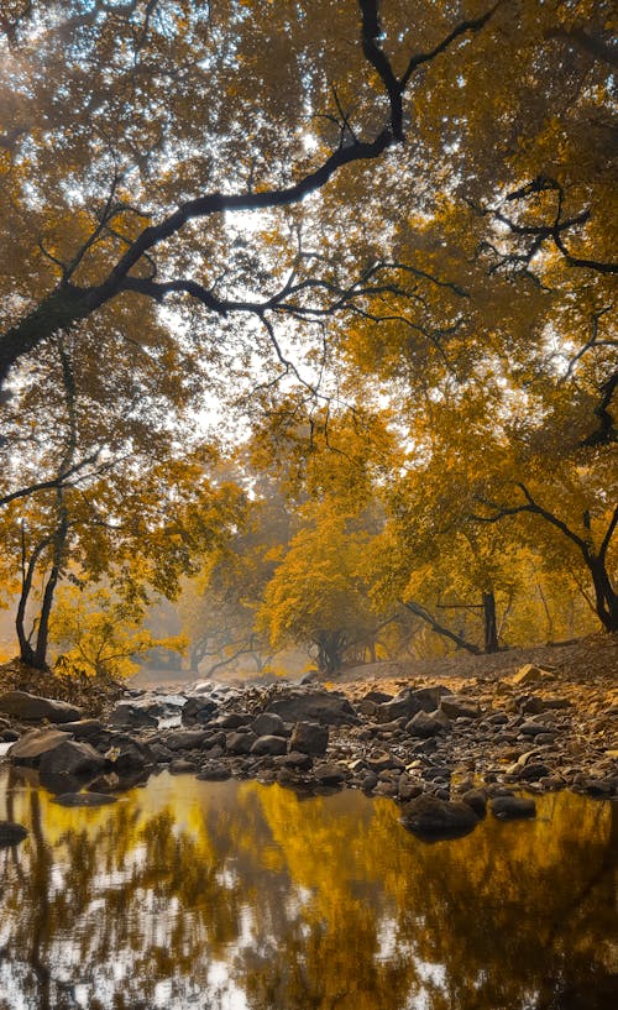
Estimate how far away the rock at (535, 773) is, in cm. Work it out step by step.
Edge pixels: (517, 777), (549, 768)
Real size ≈ 36.4 cm
Size in pixels = √((549 - 517)² + (777 - 768)²) = 33 px
Focal length ≈ 650 px
Depth = focal length × real size / size in pixels = 650 × 36.4 / 33 = 717.0 cm
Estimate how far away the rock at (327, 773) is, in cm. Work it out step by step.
Edge pixels: (313, 774), (345, 774)
Real size ≈ 37.0 cm
Size in pixels = 345 - 313 = 32 px
Depth = focal length × real size / size in pixels = 650 × 37.0 / 32 = 751.6 cm
